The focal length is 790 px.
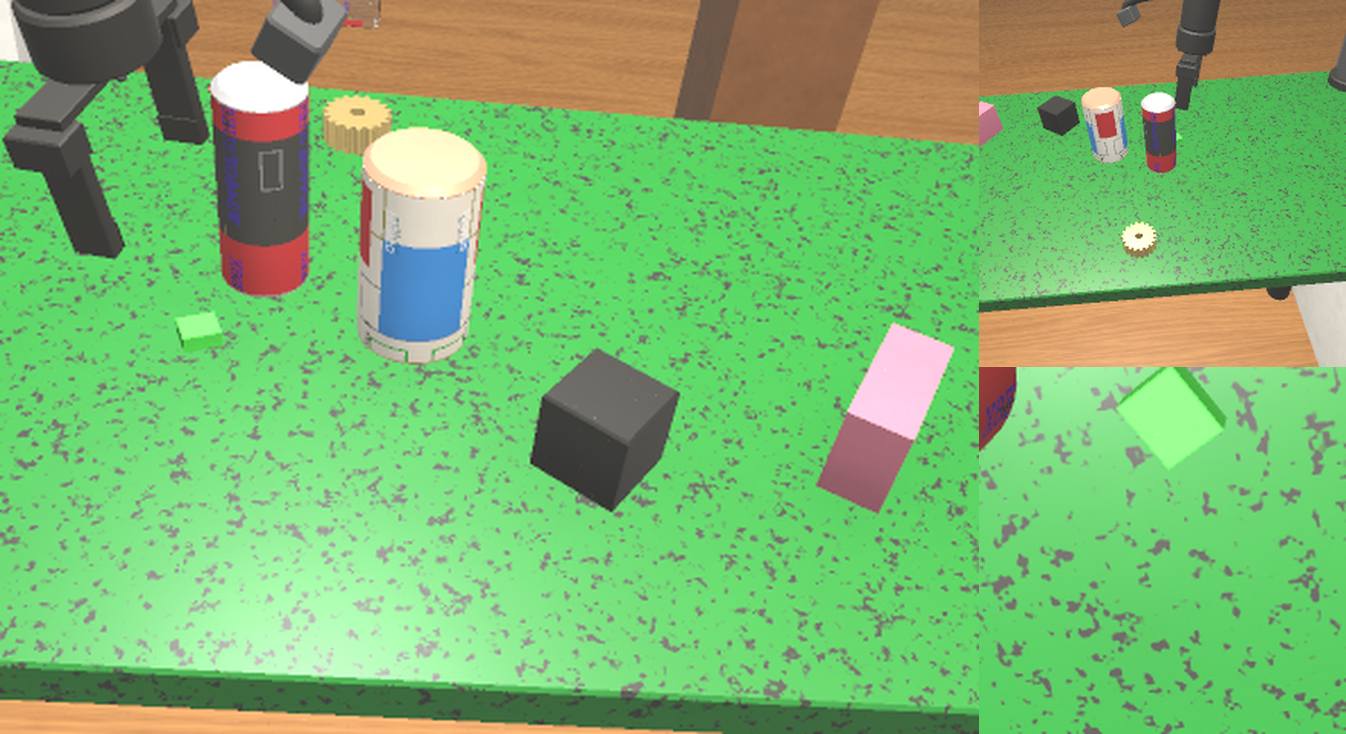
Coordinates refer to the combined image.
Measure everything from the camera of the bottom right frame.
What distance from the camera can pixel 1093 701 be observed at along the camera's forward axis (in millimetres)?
274

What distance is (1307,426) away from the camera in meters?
0.22

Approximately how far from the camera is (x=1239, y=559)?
0.24 meters

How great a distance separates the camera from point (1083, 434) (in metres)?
0.23

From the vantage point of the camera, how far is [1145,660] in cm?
26.2

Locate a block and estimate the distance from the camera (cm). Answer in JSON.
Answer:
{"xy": [1172, 413], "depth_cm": 20.8}

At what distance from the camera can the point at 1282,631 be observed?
0.25m
